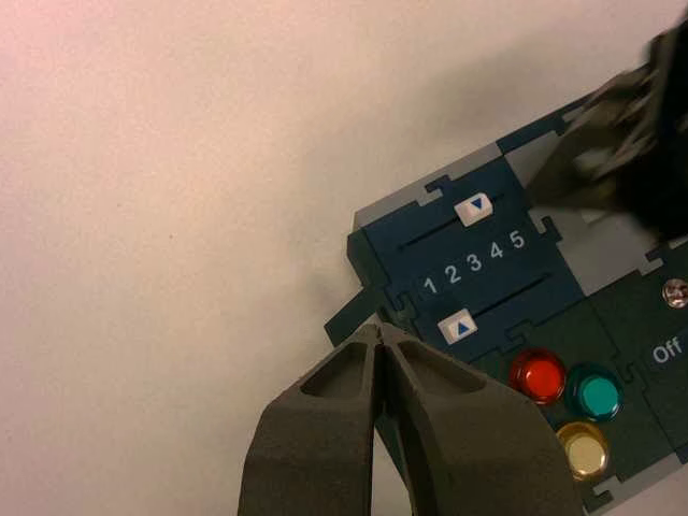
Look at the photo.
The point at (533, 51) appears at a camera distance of thirty-nine centimetres.
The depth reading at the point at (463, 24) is thirty-nine centimetres.
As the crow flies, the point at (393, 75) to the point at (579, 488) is thirty-six centimetres.
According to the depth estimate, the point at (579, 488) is seven centimetres from the camera.
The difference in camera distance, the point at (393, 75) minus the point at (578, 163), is fourteen centimetres.
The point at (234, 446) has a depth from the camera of thirty-four centimetres.
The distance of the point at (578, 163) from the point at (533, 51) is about twenty centimetres.
